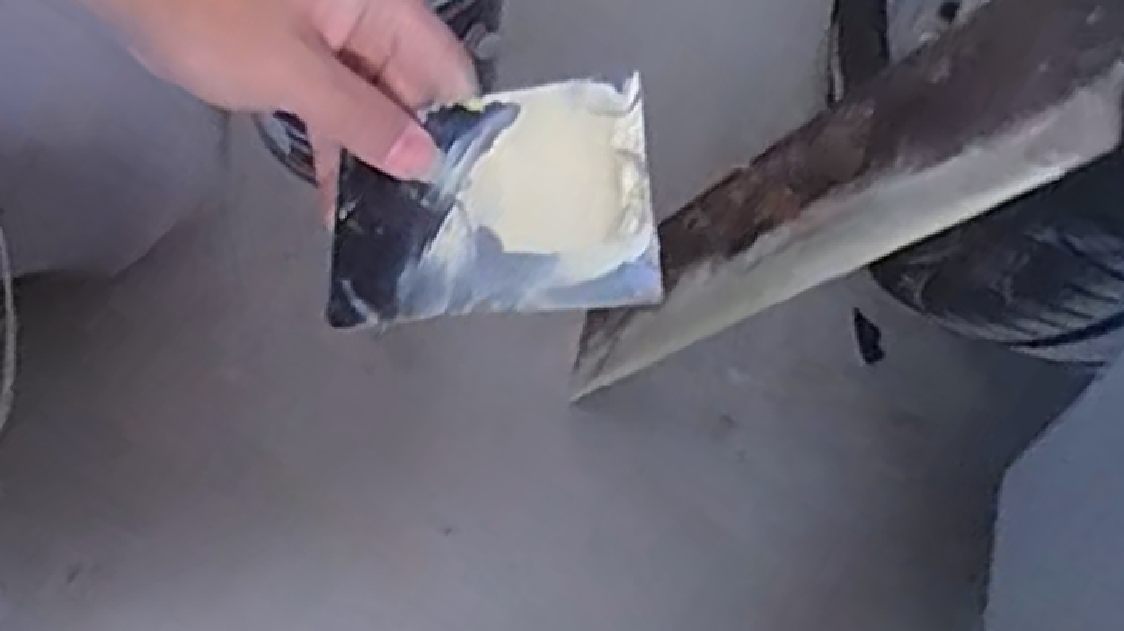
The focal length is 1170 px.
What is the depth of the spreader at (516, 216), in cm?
41.0
